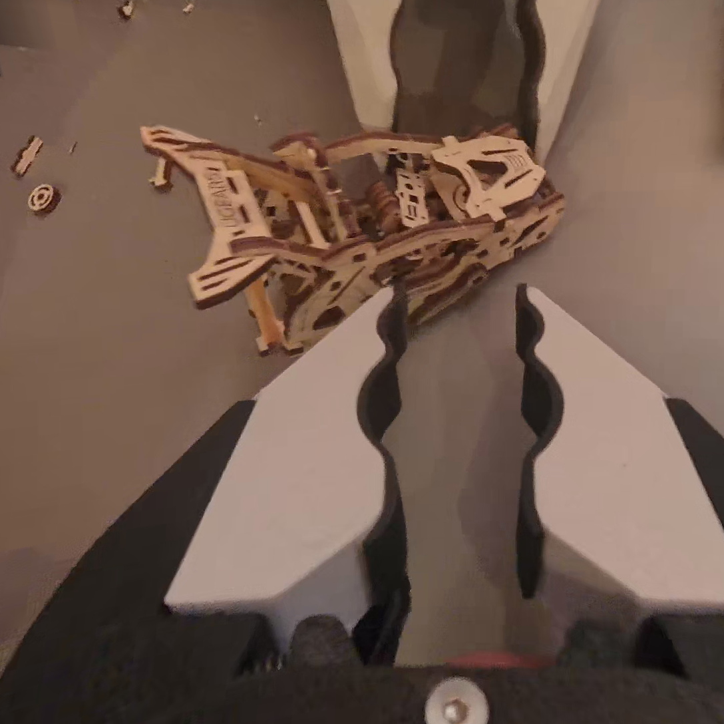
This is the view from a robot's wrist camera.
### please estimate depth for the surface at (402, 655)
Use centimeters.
15.4 cm

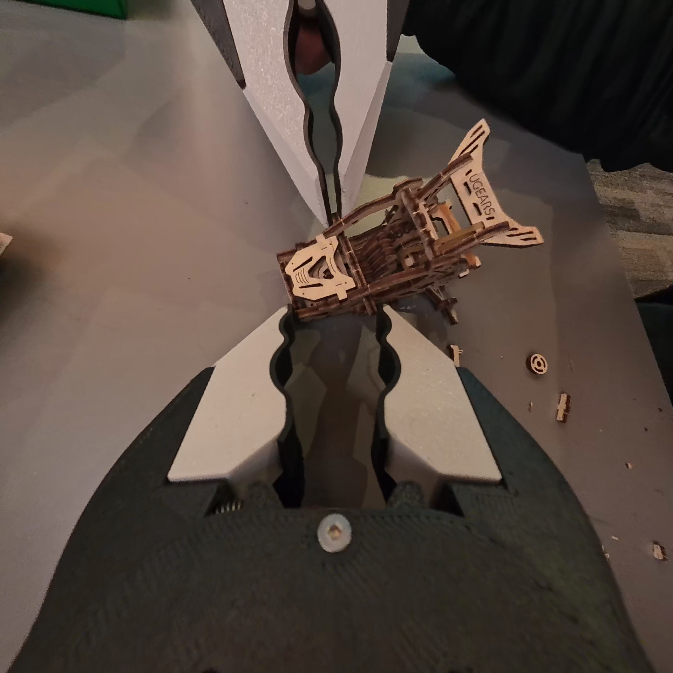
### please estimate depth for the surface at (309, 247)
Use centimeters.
13.8 cm

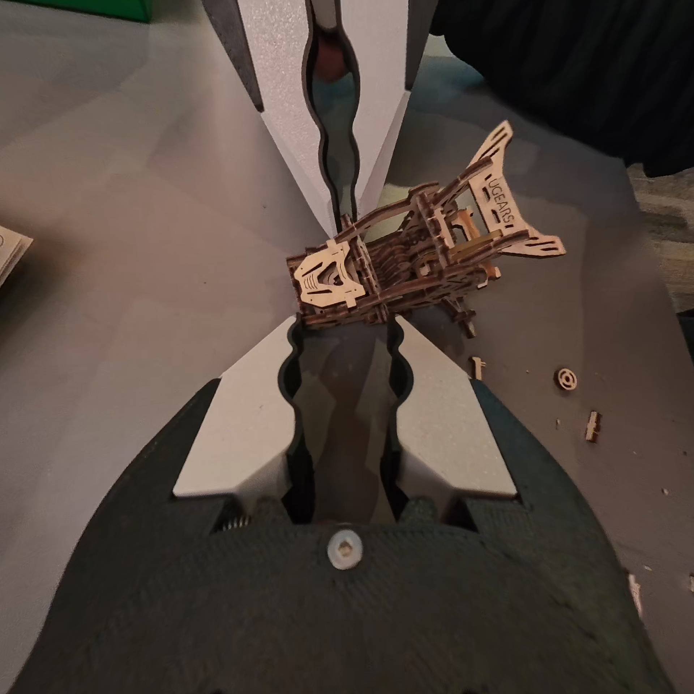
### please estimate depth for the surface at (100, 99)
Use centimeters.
16.3 cm

